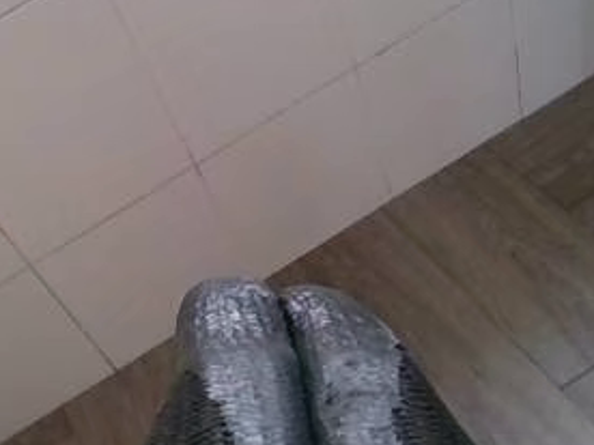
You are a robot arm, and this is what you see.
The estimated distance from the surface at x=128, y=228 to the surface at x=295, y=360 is 83.2 centimetres.
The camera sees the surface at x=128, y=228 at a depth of 88.8 centimetres.
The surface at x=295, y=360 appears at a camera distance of 7.5 centimetres.
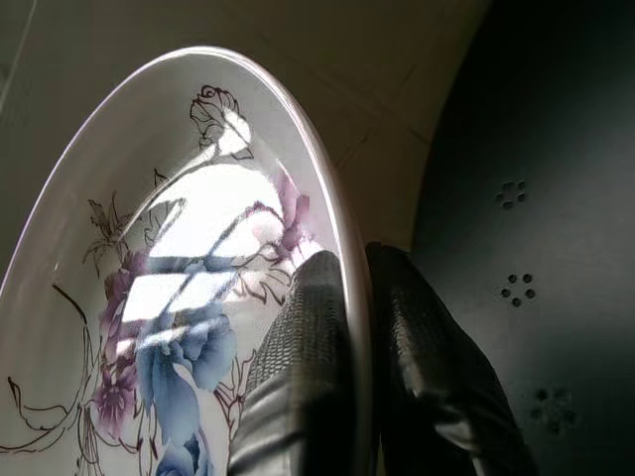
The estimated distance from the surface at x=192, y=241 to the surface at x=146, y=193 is 4.8 centimetres.
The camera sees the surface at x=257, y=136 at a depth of 13.1 centimetres.
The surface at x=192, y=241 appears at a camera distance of 15.1 centimetres.
